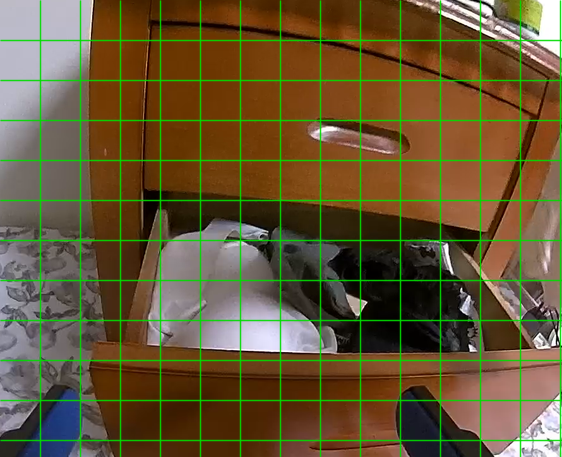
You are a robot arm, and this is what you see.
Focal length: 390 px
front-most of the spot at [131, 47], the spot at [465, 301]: the spot at [131, 47]
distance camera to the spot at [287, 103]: 0.312 metres
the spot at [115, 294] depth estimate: 0.370 metres
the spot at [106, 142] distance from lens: 0.295 metres
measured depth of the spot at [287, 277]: 0.341 metres
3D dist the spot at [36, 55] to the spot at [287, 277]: 0.616 metres
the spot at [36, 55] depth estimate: 0.556 metres
